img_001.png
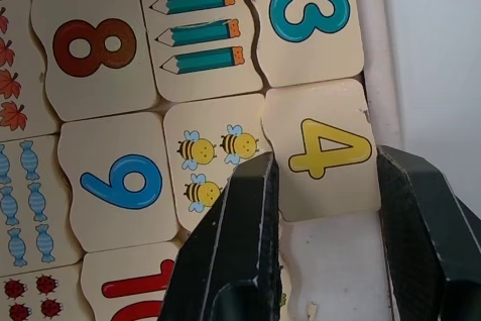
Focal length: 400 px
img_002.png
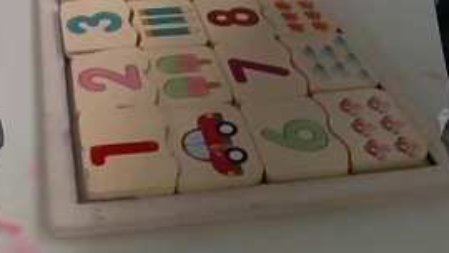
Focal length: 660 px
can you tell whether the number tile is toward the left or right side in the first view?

left

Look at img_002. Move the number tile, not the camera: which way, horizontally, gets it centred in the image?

right

